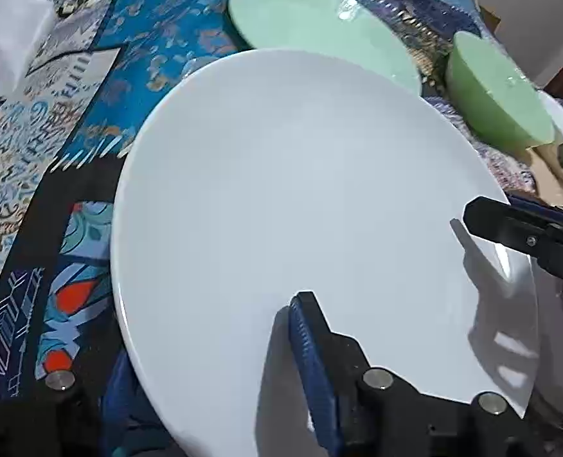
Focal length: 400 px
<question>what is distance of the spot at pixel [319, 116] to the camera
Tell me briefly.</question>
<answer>It's 0.17 meters away.</answer>
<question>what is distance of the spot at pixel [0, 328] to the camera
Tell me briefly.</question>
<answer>It's 0.14 meters away.</answer>
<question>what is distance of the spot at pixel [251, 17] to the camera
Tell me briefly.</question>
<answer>It's 0.29 meters away.</answer>
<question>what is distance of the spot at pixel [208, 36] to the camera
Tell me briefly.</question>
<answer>It's 0.26 meters away.</answer>
